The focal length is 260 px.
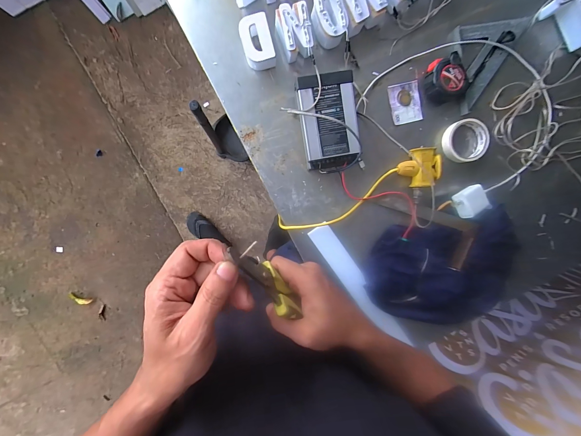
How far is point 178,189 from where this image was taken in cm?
132.5

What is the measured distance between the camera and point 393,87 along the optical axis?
583 millimetres

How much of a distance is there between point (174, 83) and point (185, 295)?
134.1cm

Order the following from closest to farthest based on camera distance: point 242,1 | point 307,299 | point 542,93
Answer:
point 307,299 → point 242,1 → point 542,93

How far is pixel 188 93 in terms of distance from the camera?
1.255m

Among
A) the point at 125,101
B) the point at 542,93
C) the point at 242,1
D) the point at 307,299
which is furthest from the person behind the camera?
the point at 125,101

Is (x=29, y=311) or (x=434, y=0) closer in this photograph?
(x=434, y=0)

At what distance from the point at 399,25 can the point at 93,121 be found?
4.591 feet

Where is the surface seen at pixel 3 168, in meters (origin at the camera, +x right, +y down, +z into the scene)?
(-1.382, -0.239, 1.275)

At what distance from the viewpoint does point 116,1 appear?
119.2 cm

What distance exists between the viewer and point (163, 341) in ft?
0.629

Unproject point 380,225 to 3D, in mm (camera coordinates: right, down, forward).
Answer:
(206, 18, 600)

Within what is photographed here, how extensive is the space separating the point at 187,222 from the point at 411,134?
1.095 m

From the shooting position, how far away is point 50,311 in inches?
54.01

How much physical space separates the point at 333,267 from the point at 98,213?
1.283 m

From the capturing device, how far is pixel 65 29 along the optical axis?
1.219 m

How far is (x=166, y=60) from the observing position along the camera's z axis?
4.075ft

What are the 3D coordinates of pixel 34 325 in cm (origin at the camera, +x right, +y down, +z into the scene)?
(-132.1, 55.7, 136.4)

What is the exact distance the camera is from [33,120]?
4.186 ft

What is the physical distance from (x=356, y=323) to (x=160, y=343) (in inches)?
7.83

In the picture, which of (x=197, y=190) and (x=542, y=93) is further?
(x=197, y=190)

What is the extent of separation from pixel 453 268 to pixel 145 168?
1.336 metres

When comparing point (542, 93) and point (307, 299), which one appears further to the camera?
point (542, 93)
